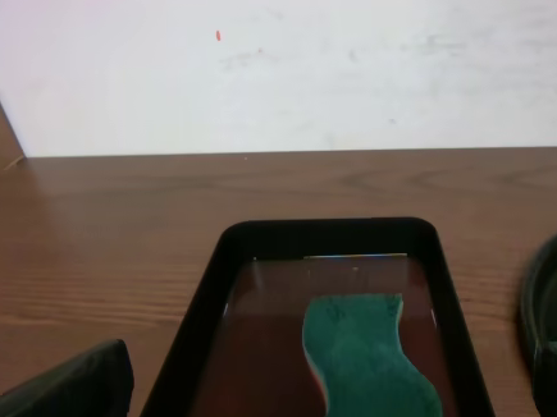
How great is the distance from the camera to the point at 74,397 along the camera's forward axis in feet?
0.263

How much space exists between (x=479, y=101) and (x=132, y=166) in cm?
50.7

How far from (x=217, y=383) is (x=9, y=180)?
526mm

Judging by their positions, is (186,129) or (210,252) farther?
(186,129)

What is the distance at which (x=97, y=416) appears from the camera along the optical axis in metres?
0.088

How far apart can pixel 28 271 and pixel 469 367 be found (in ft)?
1.361

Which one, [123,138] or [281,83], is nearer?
[281,83]

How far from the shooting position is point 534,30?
0.484 metres

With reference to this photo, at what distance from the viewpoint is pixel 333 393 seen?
0.775 feet

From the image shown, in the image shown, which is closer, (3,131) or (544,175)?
(544,175)

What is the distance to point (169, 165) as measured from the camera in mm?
638

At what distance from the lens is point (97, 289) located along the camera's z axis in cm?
40.1

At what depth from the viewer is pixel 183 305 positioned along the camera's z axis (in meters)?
0.366

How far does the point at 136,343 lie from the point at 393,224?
0.232 metres

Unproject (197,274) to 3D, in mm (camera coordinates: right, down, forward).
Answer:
(-74, 62, 402)

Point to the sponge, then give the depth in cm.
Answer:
(368, 363), 24.9 cm

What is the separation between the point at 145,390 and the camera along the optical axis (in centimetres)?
29.5

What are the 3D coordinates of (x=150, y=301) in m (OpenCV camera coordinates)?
(-0.109, 0.081, 0.376)
